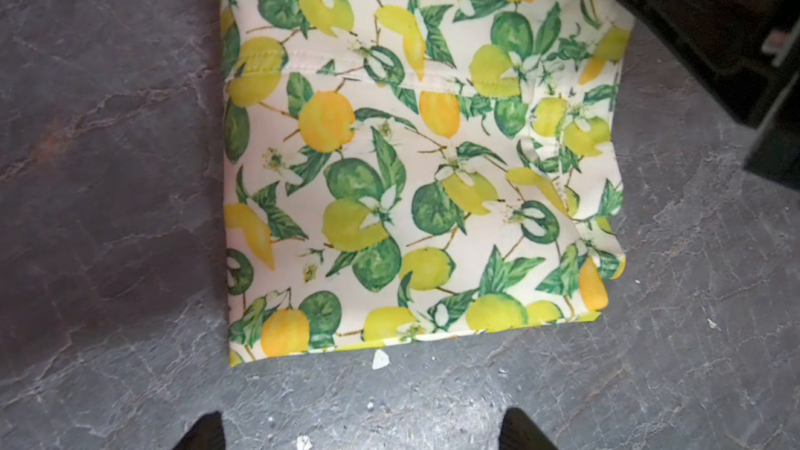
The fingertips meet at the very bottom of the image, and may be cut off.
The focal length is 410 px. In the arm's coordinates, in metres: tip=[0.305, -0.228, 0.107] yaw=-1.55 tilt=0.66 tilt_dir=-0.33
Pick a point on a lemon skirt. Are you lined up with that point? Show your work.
Lemon skirt: pixel (413, 156)
Going straight down, the gripper lands at: (302, 351)
Offset right in the image ≈ 0.039 m
Offset up in the image ≈ 0.077 m
Image right, in the arm's axes = (cos(yaw), sin(yaw)) = (cos(-1.55), sin(-1.55)) = (0.021, -1.000)
Image up, in the arm's axes = (-sin(yaw), cos(yaw)) = (1.000, 0.021)
Move = offset right × image right + offset up × image up = 0.039 × (0.021, -1.000) + 0.077 × (1.000, 0.021) = (0.078, -0.037) m
Target = tip + move = (0.305, -0.228) + (0.078, -0.037) = (0.383, -0.265) m
Distance to move = √(0.078² + (-0.037)²) = 0.086 m
Lined up (within 0.02 m)? 0.086 ≥ 0.02, so no
